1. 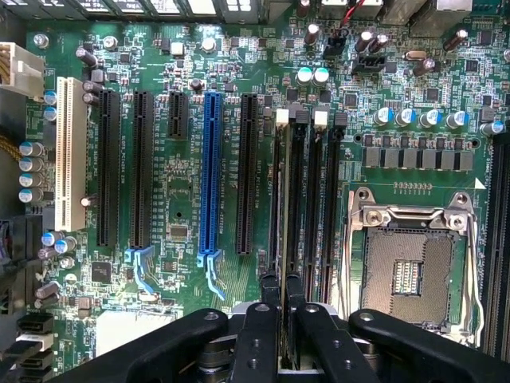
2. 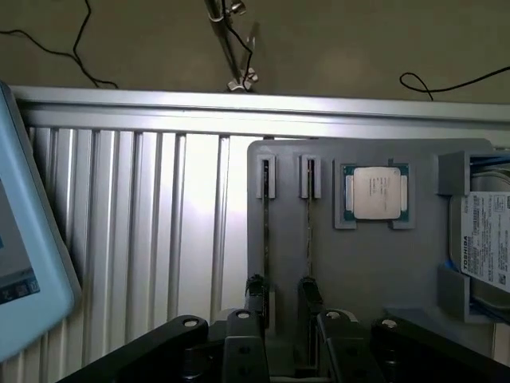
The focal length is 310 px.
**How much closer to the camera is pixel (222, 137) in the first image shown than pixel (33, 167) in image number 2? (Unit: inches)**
3.0 inches

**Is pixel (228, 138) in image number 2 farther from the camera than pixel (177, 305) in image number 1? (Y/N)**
Y

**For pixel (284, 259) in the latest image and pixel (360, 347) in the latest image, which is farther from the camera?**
Pixel (284, 259) in the latest image

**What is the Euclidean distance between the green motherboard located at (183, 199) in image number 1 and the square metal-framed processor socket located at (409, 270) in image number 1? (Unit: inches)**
5.4 inches

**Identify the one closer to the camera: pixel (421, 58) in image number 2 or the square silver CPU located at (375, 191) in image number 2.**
The square silver CPU located at (375, 191) in image number 2

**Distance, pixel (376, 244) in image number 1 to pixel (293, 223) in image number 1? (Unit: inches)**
1.9 inches

